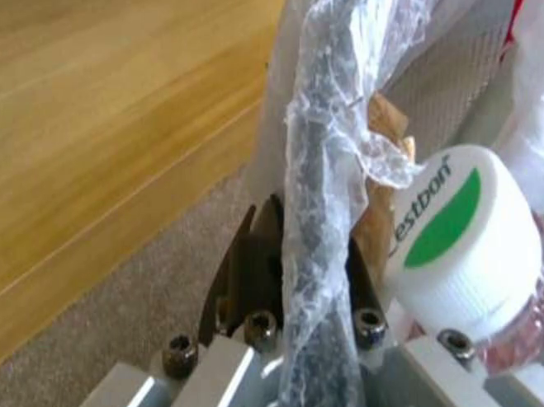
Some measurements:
depth from camera for the surface at x=191, y=119
Report lengths in metres. -> 0.379 m
Of the surface at x=99, y=287 and the surface at x=62, y=258, which lies nearer to the camera? -> The surface at x=62, y=258
What depth would a depth sensor at the camera report for the surface at x=76, y=113 in metres? -> 0.337 m
depth from camera for the surface at x=157, y=333
Report lengths in metres. -> 0.371 m
The surface at x=92, y=284 is how far from the camera in metres? -> 0.362 m
Depth to the surface at x=224, y=11, please. Report lengths in metres. -> 0.460 m
Work out how far the surface at x=62, y=258 is from the surface at x=99, y=287. Report lengths in metres. -> 0.079 m
How far off is the surface at x=76, y=113 from the surface at x=224, y=11 in metres? -> 0.197 m
